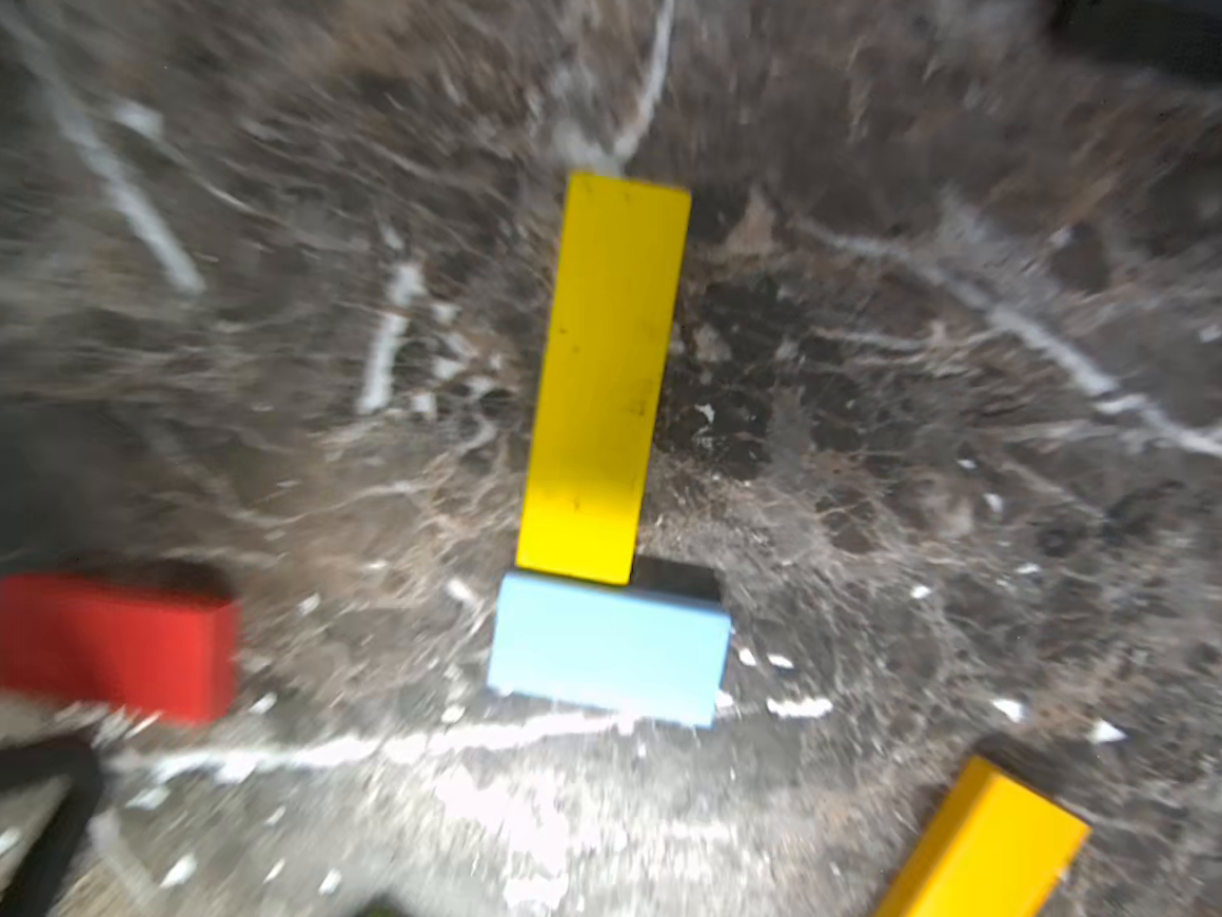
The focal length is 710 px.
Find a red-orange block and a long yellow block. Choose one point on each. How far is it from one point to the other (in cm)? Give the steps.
Red-orange block: at (81, 637), depth ≈ 18.8 cm
Long yellow block: at (622, 219), depth ≈ 17.0 cm
Offset across the image ≈ 17.1 cm
Depth offset = 18.8 - 17.0 = 1.8 cm
Total distance = √(offset across the image² + depth offset²) = √(17.1² + 1.8²) = 17.2 cm
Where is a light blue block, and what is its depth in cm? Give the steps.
Position in the image: (622, 650)
Edge pixels: (495, 626), (722, 667)
Size in pixels = √((722 - 495)² + (667 - 626)²) = 231 px
True size ≈ 5.9 cm
Depth = focal length · true size / size in pixels = 710 · 5.9 / 231 = 18.1 cm
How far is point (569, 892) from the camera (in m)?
0.21
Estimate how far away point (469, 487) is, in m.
0.19
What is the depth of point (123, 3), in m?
0.18
